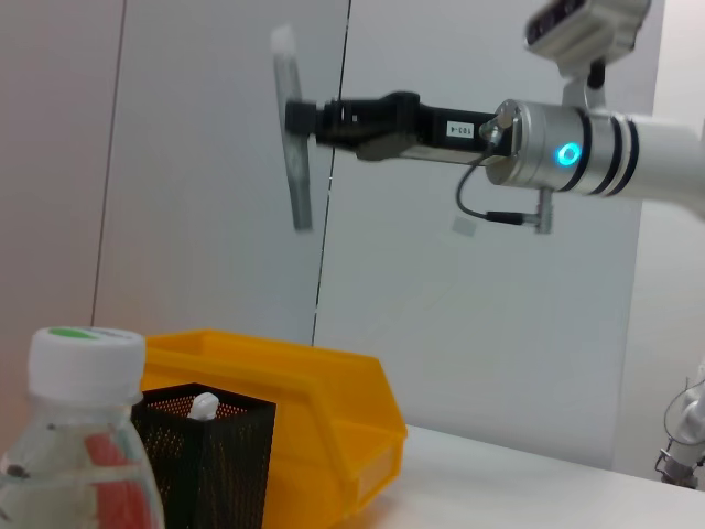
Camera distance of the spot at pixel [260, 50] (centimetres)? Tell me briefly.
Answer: Close to 76.6 centimeters.
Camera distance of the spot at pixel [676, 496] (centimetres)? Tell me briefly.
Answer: Close to 70.0 centimeters.
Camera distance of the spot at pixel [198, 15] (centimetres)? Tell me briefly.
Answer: Close to 66.7 centimeters.
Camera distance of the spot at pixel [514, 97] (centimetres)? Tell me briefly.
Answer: Close to 85.6 centimeters.
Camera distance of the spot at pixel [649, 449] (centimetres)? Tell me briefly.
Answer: Close to 238.0 centimeters.
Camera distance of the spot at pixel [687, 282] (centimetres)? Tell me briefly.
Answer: Close to 236.7 centimeters.
